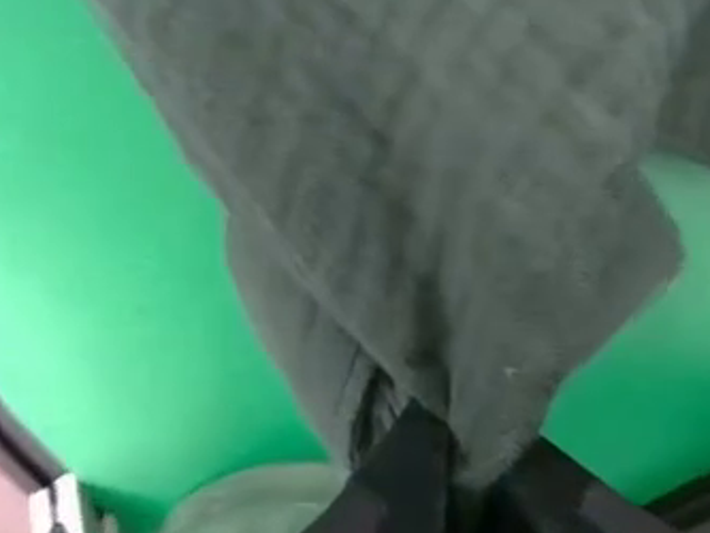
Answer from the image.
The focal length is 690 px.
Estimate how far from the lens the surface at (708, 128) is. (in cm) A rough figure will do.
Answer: About 16 centimeters
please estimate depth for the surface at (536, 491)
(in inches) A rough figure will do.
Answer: About 3 inches
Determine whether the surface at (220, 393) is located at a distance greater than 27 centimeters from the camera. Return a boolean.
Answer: False
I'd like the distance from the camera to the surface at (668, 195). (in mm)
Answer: About 177 millimeters
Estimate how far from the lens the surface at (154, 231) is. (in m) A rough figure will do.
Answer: About 0.20 meters
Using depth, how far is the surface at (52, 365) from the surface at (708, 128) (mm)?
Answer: About 192 millimeters
